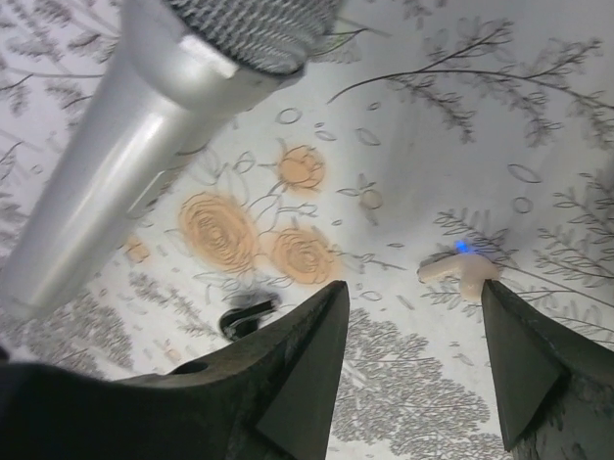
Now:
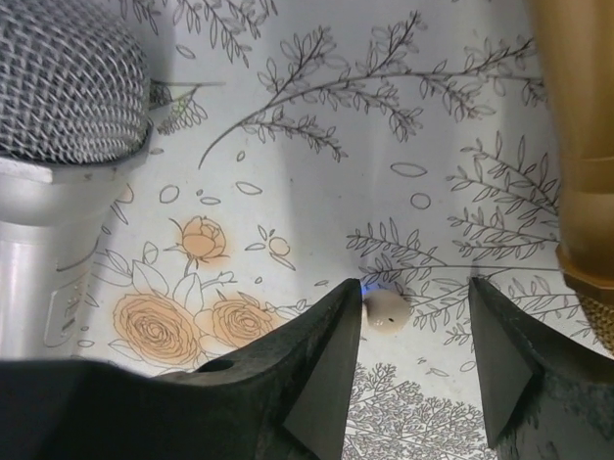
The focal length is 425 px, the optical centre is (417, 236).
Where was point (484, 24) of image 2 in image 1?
out of view
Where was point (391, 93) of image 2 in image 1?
[540, 101]
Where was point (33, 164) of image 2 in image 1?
[225, 58]
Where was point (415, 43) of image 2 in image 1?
[584, 65]
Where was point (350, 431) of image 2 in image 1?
[358, 384]
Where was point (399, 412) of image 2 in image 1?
[411, 382]
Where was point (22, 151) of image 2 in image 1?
[220, 40]
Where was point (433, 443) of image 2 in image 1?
[429, 420]
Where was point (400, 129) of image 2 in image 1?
[533, 136]
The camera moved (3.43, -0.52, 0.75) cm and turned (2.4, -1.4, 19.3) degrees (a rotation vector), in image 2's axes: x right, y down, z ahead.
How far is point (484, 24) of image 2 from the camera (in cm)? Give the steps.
Match in image 1: out of view, so can't triangulate
Estimated depth ≈ 11.4 cm
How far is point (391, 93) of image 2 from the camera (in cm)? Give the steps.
Match in image 1: (540, 101)
Lens distortion: small
With the camera's turn undone = (540, 101) rotated by (-2.4, 1.4, -19.3) degrees = (501, 85)
Parallax in x = 501 - 391 = 110 px
Pixels from centre = 501 - 417 = 84 px
Depth = (focal length · move right - pixels from centre · move ahead) / parallax = (425 · 3.43 - 84 · 0.75) / 110 = (1457.75 - 63) / 110 = 1394.75 / 110 = 12.7 cm
